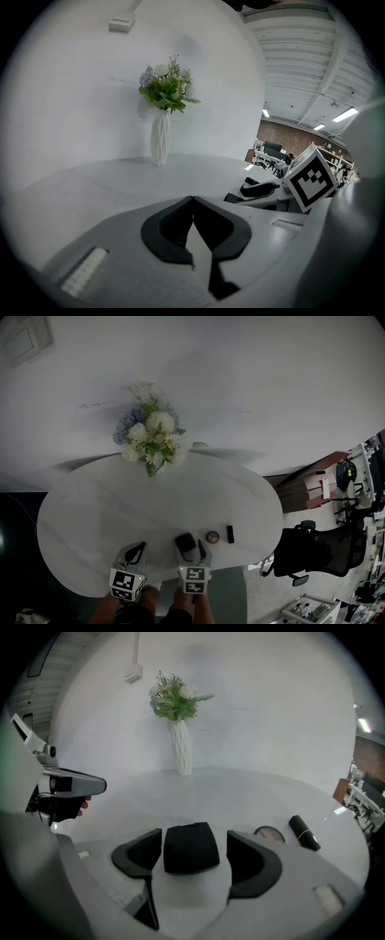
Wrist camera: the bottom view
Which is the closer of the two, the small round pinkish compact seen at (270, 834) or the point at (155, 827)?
The small round pinkish compact seen at (270, 834).
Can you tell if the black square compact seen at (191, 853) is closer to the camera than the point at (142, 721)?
Yes.
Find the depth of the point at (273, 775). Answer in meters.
0.300 m.
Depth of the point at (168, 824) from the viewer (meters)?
0.164 m.
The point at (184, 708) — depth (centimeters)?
22.6 cm.
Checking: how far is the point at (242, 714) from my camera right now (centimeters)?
30.7 cm.
